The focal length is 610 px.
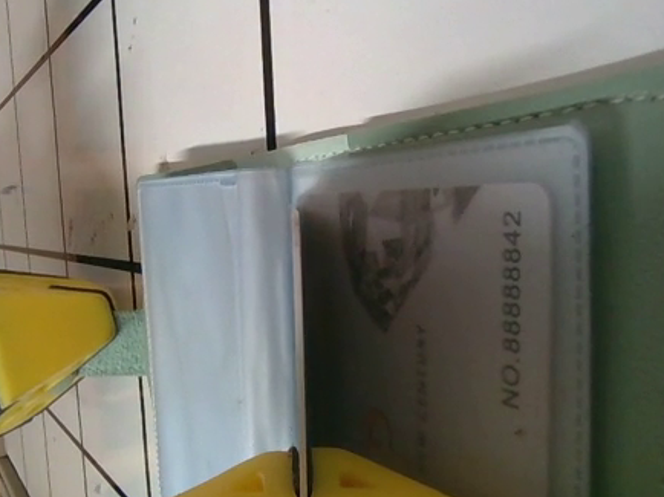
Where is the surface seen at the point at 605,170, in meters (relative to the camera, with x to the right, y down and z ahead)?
(0.031, -0.009, 0.071)

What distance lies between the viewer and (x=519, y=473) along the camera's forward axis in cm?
7.9

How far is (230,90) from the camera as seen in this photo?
147 millimetres

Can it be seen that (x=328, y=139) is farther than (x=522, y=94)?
Yes

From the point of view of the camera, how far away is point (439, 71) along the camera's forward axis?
0.10m

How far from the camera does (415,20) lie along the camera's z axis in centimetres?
9.8

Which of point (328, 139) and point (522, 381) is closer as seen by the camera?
point (522, 381)

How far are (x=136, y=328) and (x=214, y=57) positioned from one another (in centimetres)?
8.9

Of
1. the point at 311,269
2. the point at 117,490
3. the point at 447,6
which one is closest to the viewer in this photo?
the point at 447,6

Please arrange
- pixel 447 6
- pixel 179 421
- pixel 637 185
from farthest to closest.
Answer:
pixel 179 421, pixel 447 6, pixel 637 185

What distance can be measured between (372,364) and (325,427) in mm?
19

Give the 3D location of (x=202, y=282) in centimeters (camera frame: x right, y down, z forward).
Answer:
(-3.1, 0.8, 14.3)

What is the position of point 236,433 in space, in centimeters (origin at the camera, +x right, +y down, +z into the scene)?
(-2.2, 4.2, 13.4)

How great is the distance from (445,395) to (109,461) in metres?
0.22

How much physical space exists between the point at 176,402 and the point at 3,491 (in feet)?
1.86

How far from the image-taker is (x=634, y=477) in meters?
0.07

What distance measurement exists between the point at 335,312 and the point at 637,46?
6.2 cm

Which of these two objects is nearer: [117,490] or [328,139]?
[328,139]

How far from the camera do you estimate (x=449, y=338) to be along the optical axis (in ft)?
0.29

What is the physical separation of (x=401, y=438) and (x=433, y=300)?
0.94 inches

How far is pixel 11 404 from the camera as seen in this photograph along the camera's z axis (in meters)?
0.17

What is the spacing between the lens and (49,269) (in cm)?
32.9

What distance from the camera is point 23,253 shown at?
39.0 cm
